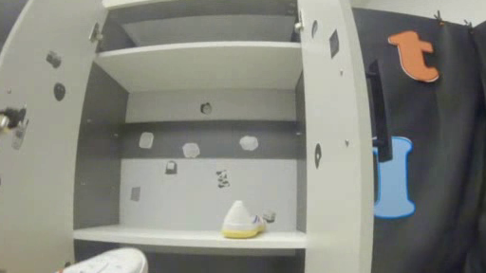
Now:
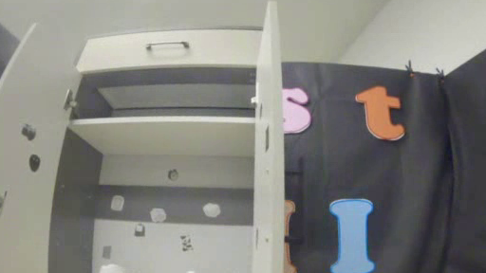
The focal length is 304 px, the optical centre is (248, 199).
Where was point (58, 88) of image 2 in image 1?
[82, 22]
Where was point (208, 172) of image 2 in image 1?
[244, 104]
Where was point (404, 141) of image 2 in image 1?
[439, 84]
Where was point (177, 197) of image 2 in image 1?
[211, 131]
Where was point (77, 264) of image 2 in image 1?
[103, 208]
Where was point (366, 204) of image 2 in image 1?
[406, 142]
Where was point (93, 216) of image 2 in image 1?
[120, 156]
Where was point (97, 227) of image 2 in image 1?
[124, 167]
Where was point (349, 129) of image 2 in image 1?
[384, 70]
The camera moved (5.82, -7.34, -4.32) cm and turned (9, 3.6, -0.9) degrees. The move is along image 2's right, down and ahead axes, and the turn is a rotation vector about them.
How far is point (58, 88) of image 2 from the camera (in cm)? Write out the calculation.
In image 1: (82, 22)
Lens distortion: too large to triangulate
Estimated depth: about 53.7 cm
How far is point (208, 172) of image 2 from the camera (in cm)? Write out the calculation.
In image 1: (244, 104)
Lens distortion: too large to triangulate
Estimated depth: about 85.7 cm
